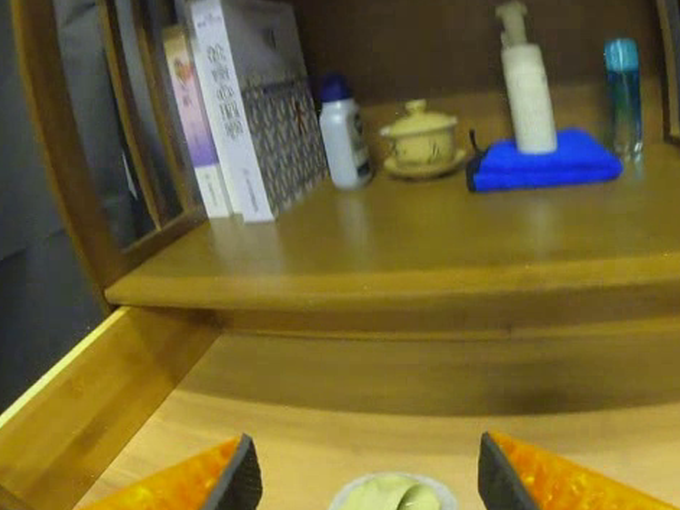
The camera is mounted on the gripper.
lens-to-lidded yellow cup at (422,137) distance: 17 inches.
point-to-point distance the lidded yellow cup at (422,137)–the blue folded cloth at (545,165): 5 inches.
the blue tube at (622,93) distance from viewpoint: 15 inches.
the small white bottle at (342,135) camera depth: 18 inches.
